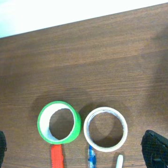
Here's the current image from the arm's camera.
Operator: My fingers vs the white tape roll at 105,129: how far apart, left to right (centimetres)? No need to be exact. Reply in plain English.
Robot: Compared with the fingertips, the white tape roll at 105,129 sits off to the side by 7cm to the right.
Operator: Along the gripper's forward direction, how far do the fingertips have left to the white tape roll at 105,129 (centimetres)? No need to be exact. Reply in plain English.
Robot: The forward distance from the fingertips along the approach axis to the white tape roll at 105,129 is 19cm.
